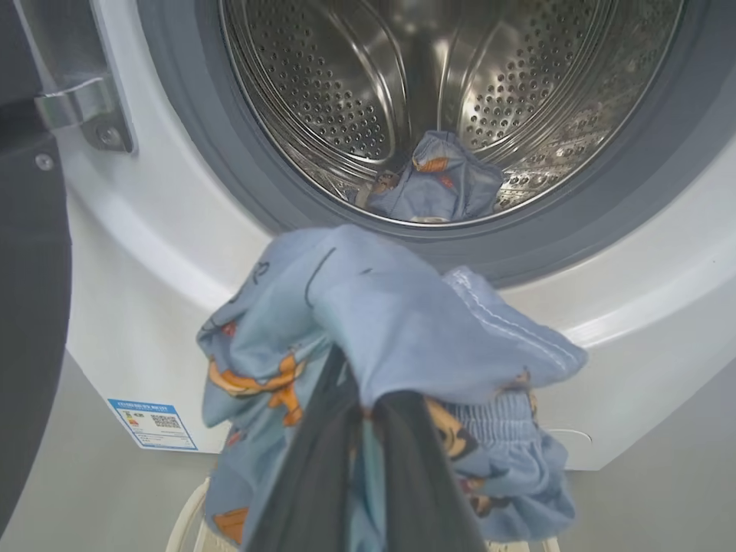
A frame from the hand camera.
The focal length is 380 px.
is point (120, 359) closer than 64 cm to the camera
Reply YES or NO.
YES
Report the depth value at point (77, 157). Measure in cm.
21.2 cm
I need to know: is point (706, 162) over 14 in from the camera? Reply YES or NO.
NO
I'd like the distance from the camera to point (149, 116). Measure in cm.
20.3 cm
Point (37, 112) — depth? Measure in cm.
16.4 cm
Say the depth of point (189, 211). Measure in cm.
24.5 cm
